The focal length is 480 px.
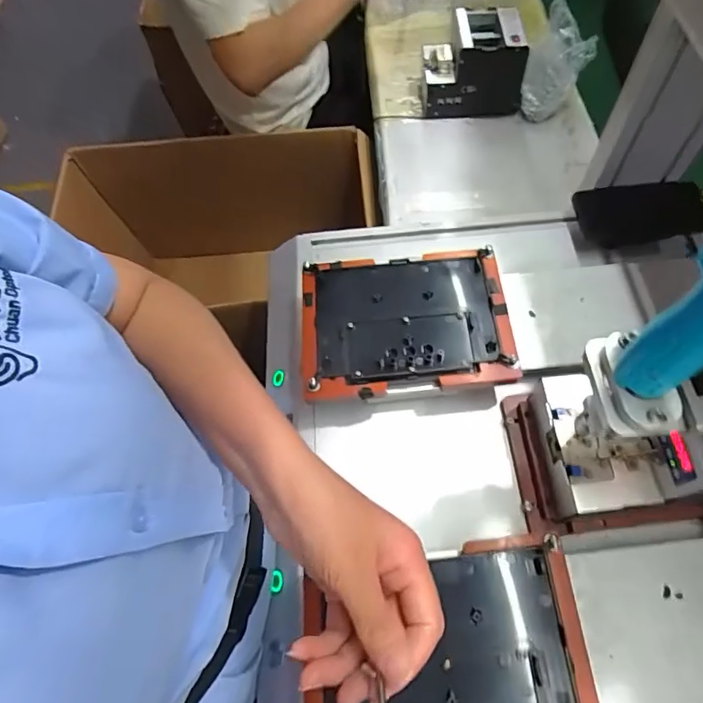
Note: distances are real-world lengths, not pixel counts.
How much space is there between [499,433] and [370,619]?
288 millimetres

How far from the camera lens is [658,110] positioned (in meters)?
0.482

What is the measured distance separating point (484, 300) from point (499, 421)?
13.1 centimetres

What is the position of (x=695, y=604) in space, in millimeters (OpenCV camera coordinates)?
(296, 217, 398)

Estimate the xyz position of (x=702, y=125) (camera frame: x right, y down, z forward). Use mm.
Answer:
(394, -253, 484)

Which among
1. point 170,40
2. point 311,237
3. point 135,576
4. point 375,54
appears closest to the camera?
point 135,576

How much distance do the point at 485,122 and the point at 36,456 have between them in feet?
3.080

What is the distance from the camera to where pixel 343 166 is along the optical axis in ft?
3.493

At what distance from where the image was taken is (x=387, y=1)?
41.38 inches

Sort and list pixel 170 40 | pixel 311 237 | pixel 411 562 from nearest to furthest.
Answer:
pixel 411 562
pixel 311 237
pixel 170 40

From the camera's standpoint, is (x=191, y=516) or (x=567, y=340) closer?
(x=191, y=516)

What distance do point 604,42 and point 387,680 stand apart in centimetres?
158.3

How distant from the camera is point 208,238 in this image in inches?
53.54

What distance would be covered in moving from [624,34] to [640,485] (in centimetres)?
135.2

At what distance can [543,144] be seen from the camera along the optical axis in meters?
0.890

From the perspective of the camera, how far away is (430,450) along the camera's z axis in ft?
1.691

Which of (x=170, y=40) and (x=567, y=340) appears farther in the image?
(x=170, y=40)

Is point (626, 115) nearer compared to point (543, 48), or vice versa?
point (626, 115)

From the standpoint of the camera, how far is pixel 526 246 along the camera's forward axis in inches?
23.29

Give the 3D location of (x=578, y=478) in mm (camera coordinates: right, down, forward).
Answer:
(198, 109, 406)

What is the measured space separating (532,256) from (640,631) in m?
0.397

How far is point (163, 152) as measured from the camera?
1.169 metres

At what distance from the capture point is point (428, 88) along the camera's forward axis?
874mm
